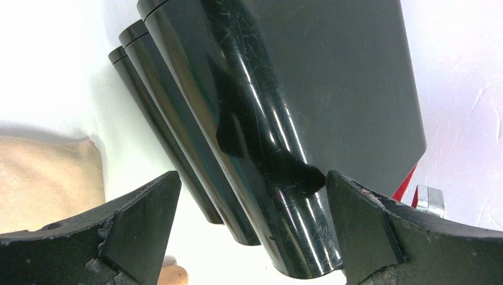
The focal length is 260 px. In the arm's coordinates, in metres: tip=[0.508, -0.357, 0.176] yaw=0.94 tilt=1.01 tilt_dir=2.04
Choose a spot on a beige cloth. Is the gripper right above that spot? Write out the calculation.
Beige cloth: at (51, 173)
Going straight down, the gripper lands at: (252, 175)
Error right in the picture ≈ -0.100 m
Error up in the picture ≈ -0.005 m
Picture right, in the arm's axes = (cos(yaw), sin(yaw)) = (cos(0.94), sin(0.94)) = (0.590, 0.808)
Picture up, in the arm's axes = (-sin(yaw), cos(yaw)) = (-0.808, 0.590)
Move = error right * picture right + error up * picture up = -0.100 * (0.590, 0.808) + (-0.005) * (-0.808, 0.590) = (-0.055, -0.084) m
New position = tip + move = (0.508, -0.357) + (-0.055, -0.084) = (0.453, -0.441) m
Distance to move = sqrt((-0.055)^2 + (-0.084)^2) = 0.100 m
Lined up (within 0.02 m)? 0.100 >= 0.02, so no
